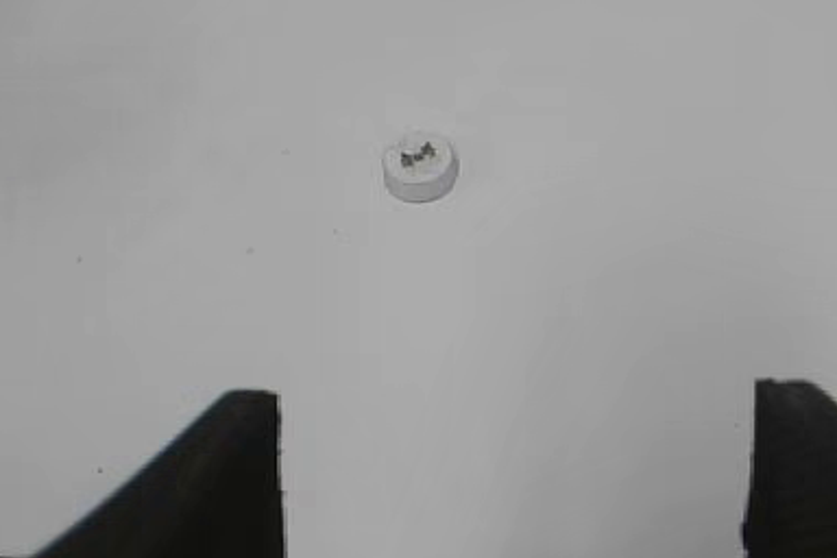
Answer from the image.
Q1. Could you tell me how far to the left or right the white cap located at 421,162 is from the fingers, in centimeters?
A1. left 3.3 cm

Q2. I need the approach-axis distance from the fingertips to the white cap located at 421,162. Report lengths in centimeters.
A2. 29.7 cm

